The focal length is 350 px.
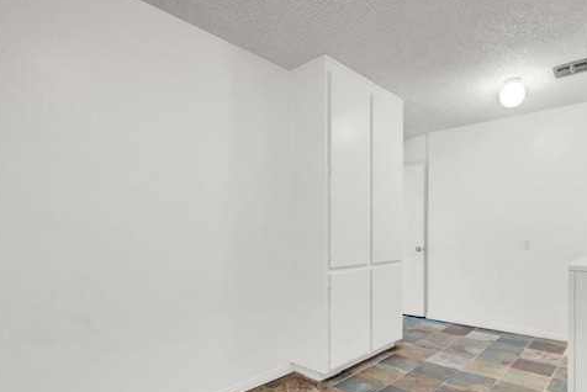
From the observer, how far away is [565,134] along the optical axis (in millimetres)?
3705

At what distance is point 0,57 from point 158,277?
1.42 meters

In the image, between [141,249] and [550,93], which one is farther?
[550,93]

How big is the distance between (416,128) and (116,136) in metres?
3.82

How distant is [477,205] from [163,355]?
12.8 feet

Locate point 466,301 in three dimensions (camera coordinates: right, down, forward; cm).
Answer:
(228, 138, 437)

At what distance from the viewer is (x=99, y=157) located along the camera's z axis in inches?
86.1

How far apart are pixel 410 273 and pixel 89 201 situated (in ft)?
13.6

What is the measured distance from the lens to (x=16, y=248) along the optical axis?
1906mm

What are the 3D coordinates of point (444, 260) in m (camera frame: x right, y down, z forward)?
(2.08, 0.89, 4.62)

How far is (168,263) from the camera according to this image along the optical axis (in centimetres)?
241

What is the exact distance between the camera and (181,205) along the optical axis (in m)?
2.51

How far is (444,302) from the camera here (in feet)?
15.0

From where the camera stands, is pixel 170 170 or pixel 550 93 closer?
pixel 170 170

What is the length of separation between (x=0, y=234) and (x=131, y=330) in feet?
2.79

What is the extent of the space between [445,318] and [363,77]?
3.36 metres

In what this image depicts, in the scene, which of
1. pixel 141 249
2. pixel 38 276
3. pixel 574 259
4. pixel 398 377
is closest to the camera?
pixel 38 276

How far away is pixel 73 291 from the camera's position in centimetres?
204

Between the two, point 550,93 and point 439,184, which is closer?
point 550,93

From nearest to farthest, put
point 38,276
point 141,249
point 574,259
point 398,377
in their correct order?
point 38,276 → point 141,249 → point 398,377 → point 574,259

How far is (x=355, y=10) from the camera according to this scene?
2.32 meters

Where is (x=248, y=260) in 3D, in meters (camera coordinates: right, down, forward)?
(-0.35, 0.52, 2.85)

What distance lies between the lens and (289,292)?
3.11 m
